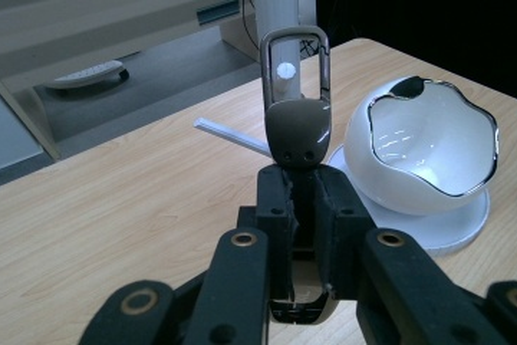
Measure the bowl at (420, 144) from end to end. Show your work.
Physical size: about 13.1 cm
Edges: (347, 133), (495, 159)
Size in pixels = sqrt((495 - 347)^2 + (159 - 133)^2) = 150 px
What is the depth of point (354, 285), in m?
0.083
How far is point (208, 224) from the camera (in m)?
0.329
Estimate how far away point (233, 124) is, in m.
0.449
